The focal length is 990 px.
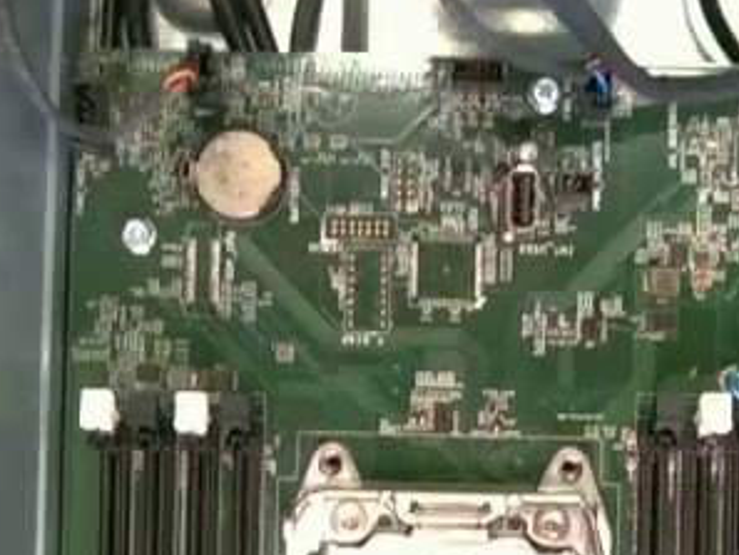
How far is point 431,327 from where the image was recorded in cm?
23.3

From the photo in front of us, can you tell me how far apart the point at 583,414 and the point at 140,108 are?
0.398ft

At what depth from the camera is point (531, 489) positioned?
0.748 feet

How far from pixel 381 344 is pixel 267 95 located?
65mm

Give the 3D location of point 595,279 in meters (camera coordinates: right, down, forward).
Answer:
(0.054, 0.001, 0.232)

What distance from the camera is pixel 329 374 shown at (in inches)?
9.18

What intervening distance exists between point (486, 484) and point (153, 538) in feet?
0.26

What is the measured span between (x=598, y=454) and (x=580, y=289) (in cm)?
3.9

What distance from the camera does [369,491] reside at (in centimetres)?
22.6

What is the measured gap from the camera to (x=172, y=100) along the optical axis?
9.47 inches

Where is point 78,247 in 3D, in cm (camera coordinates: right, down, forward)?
(-6.8, -0.7, 23.9)

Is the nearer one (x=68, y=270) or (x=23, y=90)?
(x=23, y=90)

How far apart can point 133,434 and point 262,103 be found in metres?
0.08

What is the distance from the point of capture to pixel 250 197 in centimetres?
23.1

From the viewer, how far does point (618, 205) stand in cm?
23.3

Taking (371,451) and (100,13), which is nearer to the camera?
(371,451)

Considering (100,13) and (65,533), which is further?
(100,13)

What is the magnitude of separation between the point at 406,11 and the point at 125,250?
9.2 centimetres

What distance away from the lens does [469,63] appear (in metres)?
0.23

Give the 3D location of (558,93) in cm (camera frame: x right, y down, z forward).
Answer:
(4.5, -4.3, 23.5)

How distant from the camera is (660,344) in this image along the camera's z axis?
0.23m
